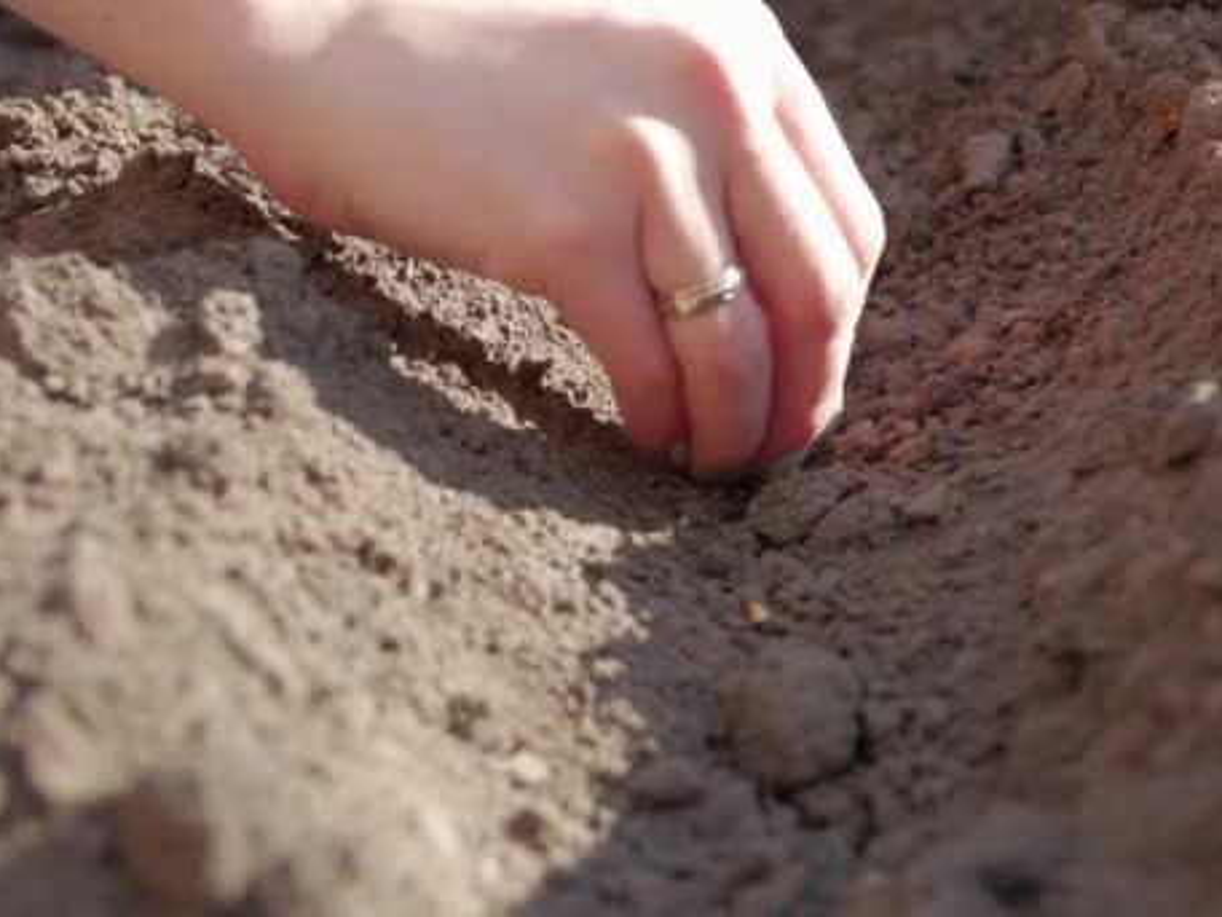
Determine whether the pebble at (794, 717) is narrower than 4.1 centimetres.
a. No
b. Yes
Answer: b.
